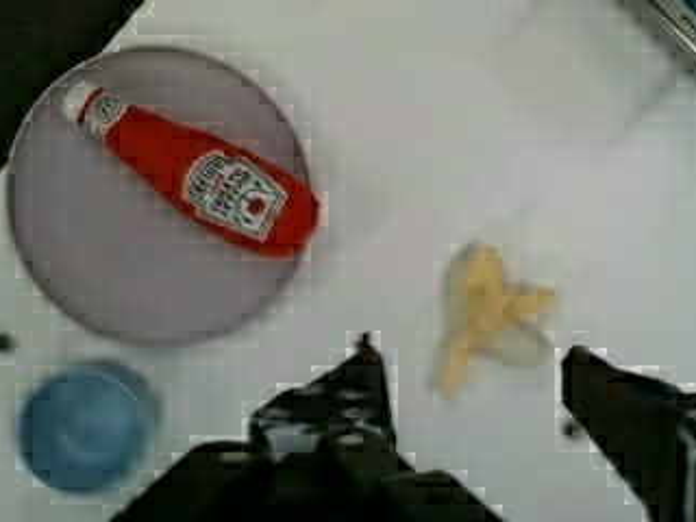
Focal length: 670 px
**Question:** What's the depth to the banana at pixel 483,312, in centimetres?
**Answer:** roughly 56.8 centimetres

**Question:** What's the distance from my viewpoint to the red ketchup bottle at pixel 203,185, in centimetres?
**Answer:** roughly 50.7 centimetres

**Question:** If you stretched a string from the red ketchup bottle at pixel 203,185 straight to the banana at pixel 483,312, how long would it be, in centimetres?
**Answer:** roughly 25.3 centimetres

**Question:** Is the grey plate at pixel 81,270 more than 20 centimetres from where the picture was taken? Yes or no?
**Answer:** yes

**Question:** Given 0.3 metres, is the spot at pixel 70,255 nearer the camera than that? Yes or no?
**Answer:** no

